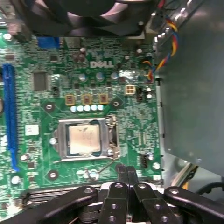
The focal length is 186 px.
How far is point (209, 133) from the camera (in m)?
0.139
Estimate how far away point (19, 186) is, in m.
0.199
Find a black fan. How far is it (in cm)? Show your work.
Pixel: (96, 14)
Edge pixels: (21, 18), (149, 18)
Apparent size = 149 - 21 = 128 px
True size ~ 9.3 cm
Depth = focal length * true size / apparent size = 186 * 9.3 / 128 = 13.5 cm
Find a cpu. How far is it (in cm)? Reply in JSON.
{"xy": [84, 139], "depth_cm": 20.5}
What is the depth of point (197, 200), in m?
0.096
